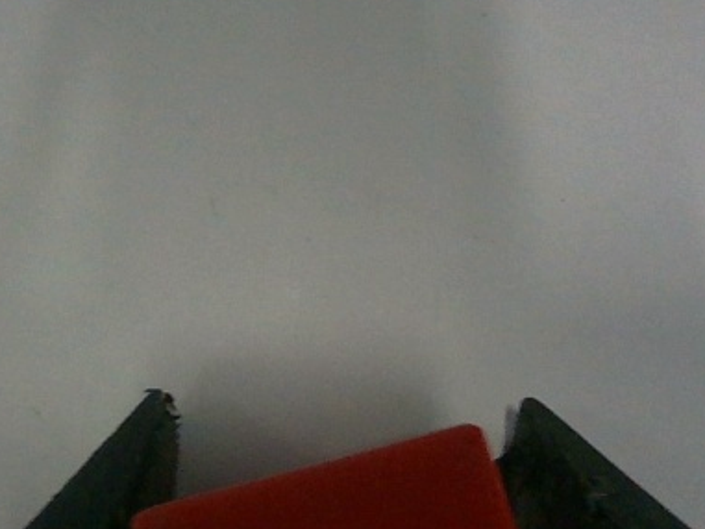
Of the spot at pixel (67, 263) and the spot at pixel (439, 496), the one farther from the camera is the spot at pixel (67, 263).
The segment joining the spot at pixel (115, 405) and the spot at pixel (289, 283) has a length of 0.03 m.
The camera sees the spot at pixel (36, 359) at a depth of 0.10 m.
Along the camera's viewing axis, the spot at pixel (396, 165) is 0.12 m out.
